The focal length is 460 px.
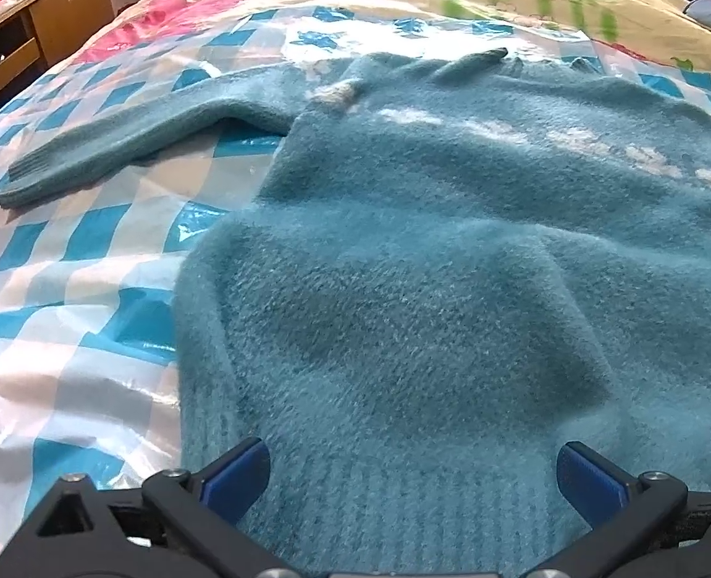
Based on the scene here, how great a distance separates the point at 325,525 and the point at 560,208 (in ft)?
0.838

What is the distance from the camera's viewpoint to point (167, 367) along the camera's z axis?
0.201 meters

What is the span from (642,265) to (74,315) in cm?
32.9

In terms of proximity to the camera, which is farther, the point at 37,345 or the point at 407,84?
the point at 407,84

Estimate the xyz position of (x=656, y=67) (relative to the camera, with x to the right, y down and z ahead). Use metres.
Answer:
(0.415, -0.337, 0.504)

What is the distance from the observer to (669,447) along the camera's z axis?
164mm

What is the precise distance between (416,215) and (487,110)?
16.8 cm

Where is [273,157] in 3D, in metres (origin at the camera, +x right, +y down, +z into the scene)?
(-0.064, -0.101, 0.340)

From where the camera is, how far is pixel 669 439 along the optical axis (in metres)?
0.167

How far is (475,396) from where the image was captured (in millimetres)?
195

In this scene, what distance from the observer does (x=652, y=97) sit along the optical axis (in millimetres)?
384

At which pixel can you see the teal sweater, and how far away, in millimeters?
(427, 255), 242 millimeters

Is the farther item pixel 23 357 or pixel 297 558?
pixel 23 357

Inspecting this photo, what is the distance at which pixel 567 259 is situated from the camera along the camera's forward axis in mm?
248

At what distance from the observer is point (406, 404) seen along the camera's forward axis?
19.3cm

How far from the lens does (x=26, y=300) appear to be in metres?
0.267

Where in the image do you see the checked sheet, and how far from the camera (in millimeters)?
(55,274), 277 millimeters

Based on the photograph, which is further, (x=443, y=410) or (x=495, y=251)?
(x=495, y=251)

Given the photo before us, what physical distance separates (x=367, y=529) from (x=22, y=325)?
0.221 meters
